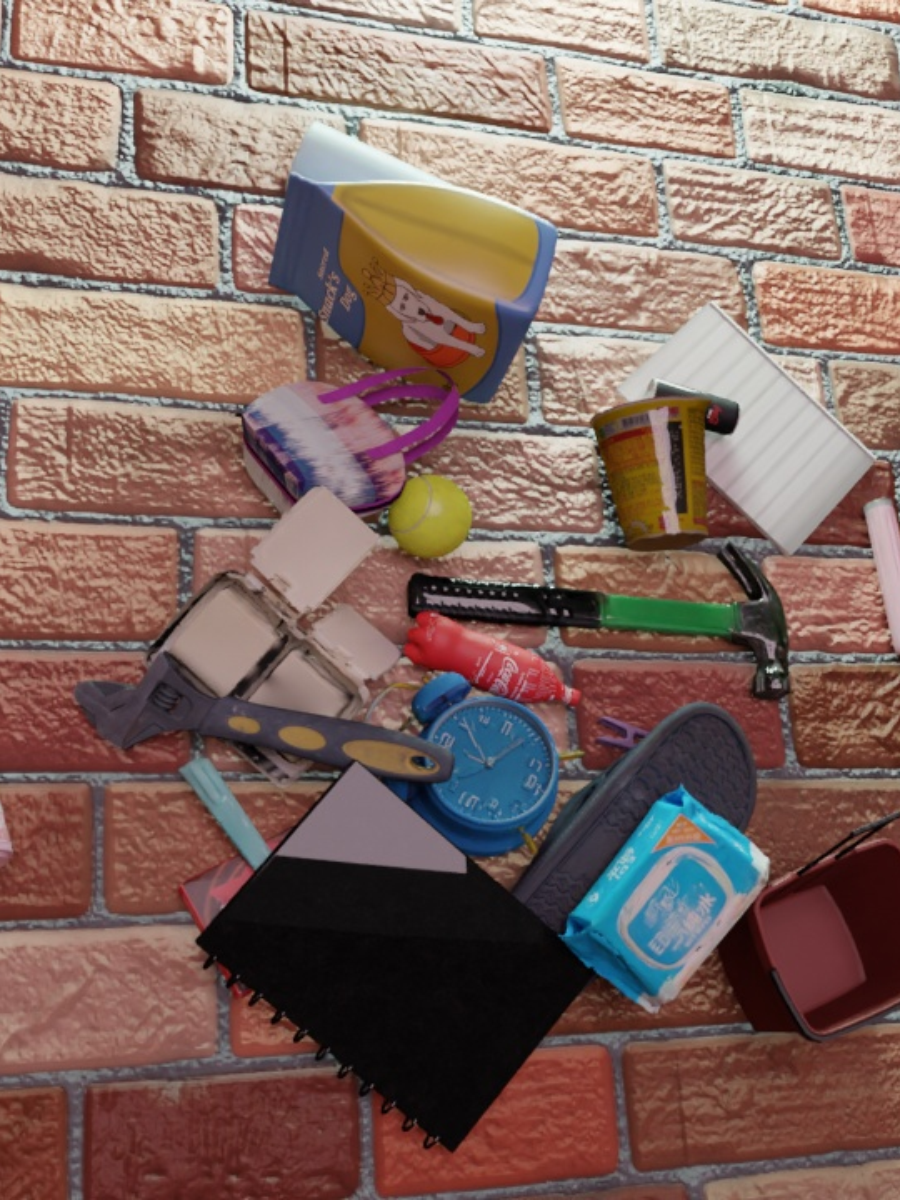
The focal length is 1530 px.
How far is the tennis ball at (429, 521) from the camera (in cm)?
119.5
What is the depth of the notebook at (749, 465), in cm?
136.2
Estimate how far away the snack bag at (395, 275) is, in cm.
120.9
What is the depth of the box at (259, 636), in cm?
112.6
